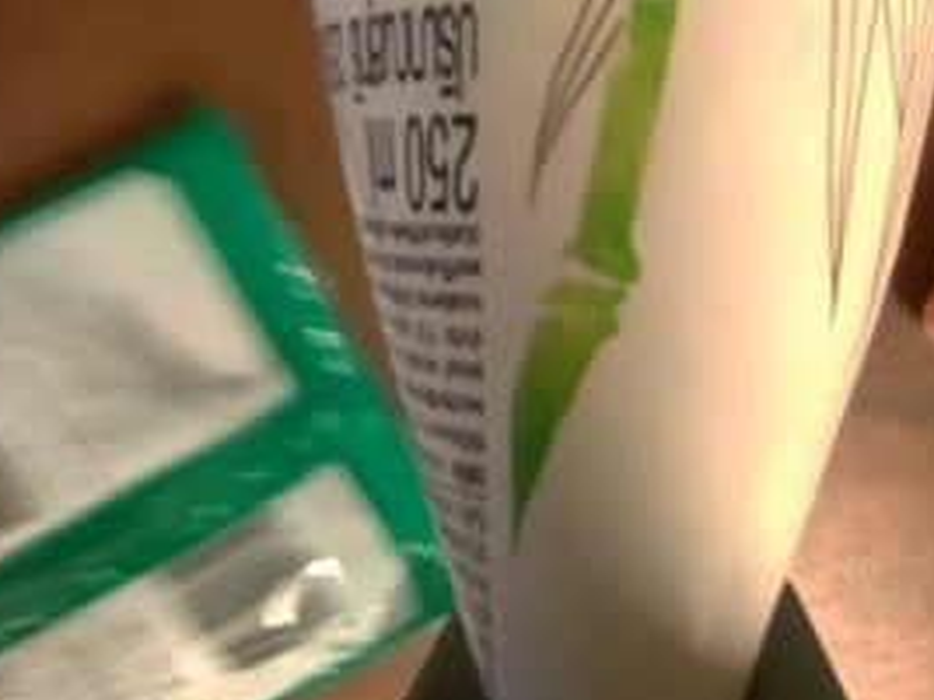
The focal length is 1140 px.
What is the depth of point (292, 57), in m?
0.261
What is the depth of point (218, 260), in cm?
26.3
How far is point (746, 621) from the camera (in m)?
0.065
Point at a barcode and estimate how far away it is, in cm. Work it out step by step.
Position in the image: (264, 589)
Opposite edges: (224, 532), (300, 645)
Span in the image = √((300 - 224)² + (645 - 532)²) = 136 px
Actual span ≈ 3.4 cm
Depth = focal length × actual span / span in the image = 1140 × 3.4 / 136 = 28.5 cm
